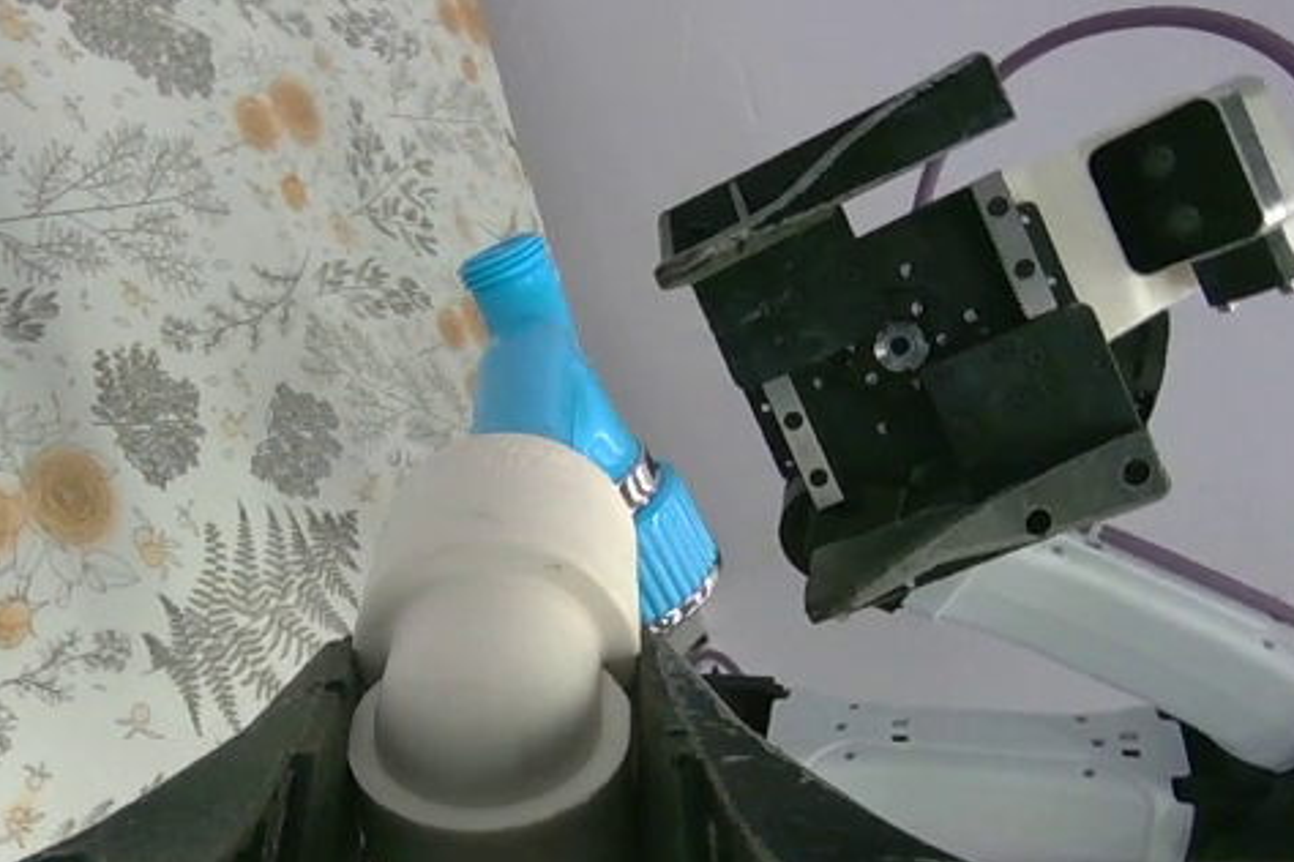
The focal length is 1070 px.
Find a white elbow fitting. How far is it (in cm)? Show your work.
Location: (495, 636)
Edges: (356, 715), (629, 719)
Size in the image = √((629 − 356)² + (719 − 715)²) = 273 px
Physical size ≈ 3.1 cm
Distance = focal length × physical size / size in the image = 1070 × 3.1 / 273 = 12.2 cm
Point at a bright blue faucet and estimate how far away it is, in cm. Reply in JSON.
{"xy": [539, 385], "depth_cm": 18.8}
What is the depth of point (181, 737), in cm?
43.5
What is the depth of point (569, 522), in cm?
13.6
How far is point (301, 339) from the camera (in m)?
0.556
